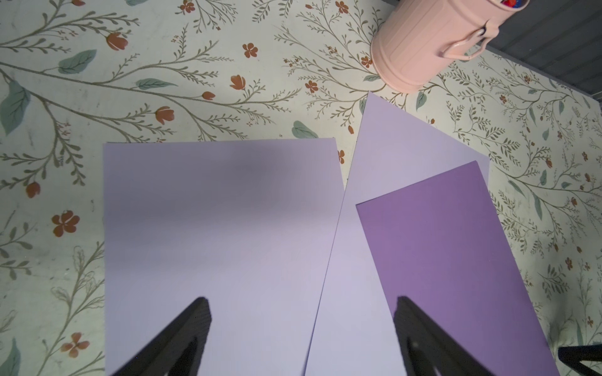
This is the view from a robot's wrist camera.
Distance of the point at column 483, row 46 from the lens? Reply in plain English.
I'd say 210 millimeters.

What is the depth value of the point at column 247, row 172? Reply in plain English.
About 204 millimeters.

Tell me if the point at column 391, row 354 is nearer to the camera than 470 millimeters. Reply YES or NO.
YES

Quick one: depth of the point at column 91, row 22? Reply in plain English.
189 millimeters, roughly.

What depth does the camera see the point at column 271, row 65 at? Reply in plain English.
The point at column 271, row 65 sits about 233 millimeters away.

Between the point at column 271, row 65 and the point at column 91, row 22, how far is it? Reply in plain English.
Straight line: 163 millimeters.

